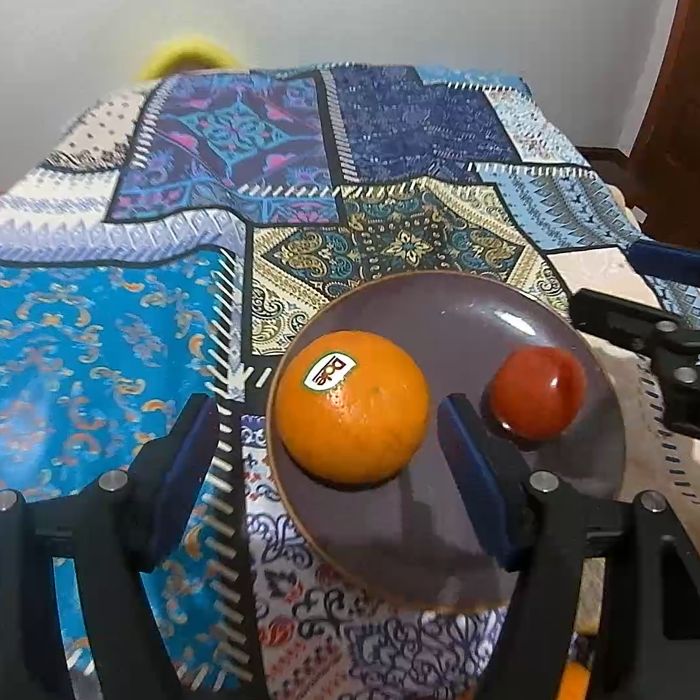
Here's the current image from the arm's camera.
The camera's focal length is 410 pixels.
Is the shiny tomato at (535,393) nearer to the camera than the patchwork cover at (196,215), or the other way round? The shiny tomato is nearer the lens.
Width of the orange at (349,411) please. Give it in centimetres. 6.6 cm or so.
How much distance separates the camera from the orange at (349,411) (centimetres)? Roughly 15.0 cm from the viewpoint.
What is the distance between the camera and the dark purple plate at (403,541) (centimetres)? Somewhere near 15.8 cm.
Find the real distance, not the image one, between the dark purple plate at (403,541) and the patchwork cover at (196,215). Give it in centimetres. About 25.1 cm, straight-line.
